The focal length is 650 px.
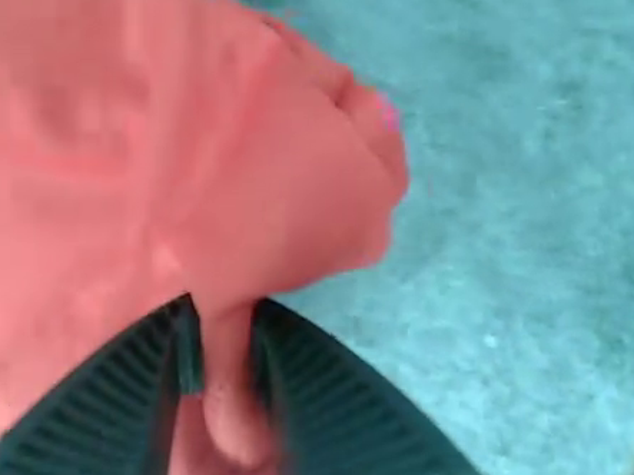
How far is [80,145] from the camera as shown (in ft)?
0.43

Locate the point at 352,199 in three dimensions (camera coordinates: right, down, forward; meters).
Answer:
(0.007, -0.008, 0.135)

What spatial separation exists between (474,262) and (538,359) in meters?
0.04

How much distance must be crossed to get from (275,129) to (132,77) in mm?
32

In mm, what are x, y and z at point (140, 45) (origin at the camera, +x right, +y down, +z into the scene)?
(-36, -39, 128)

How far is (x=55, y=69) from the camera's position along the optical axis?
0.414 ft

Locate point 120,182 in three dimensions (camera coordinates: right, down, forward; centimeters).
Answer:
(-4.1, -1.1, 13.3)

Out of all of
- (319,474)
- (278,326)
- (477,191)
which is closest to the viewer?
(319,474)

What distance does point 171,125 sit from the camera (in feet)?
0.42

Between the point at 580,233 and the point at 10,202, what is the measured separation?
136 millimetres

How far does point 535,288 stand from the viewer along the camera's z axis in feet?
0.58

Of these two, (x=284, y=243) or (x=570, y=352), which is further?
(x=570, y=352)

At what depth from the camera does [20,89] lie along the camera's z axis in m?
0.13

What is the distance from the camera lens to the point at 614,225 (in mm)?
172

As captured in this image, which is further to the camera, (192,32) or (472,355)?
(472,355)

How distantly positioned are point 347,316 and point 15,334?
3.32 inches

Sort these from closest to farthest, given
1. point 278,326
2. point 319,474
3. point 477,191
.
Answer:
1. point 319,474
2. point 278,326
3. point 477,191

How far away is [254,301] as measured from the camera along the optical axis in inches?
5.29

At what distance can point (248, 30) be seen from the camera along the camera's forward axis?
126 millimetres

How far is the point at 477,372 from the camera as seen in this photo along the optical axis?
18.7 centimetres

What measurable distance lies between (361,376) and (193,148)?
0.06m

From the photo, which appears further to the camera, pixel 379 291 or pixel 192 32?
pixel 379 291
